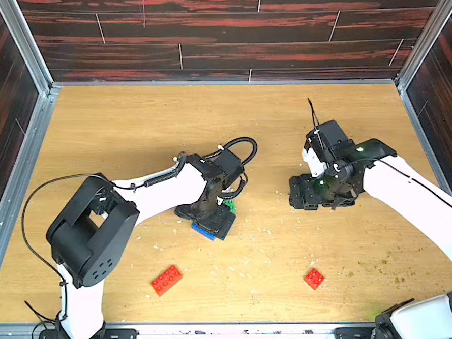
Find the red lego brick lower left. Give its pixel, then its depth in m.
(169, 279), 0.829 m
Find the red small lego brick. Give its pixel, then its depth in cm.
(314, 279), 82.6 cm
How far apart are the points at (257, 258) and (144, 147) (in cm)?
42.9
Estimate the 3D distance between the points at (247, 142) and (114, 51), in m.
0.568
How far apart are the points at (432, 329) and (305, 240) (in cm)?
35.1
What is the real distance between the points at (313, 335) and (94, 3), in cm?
96.0
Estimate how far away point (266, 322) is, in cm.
78.6
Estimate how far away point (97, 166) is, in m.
1.031
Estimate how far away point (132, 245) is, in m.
0.892
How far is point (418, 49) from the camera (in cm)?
113.0
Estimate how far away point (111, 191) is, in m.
0.526
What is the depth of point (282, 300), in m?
0.816
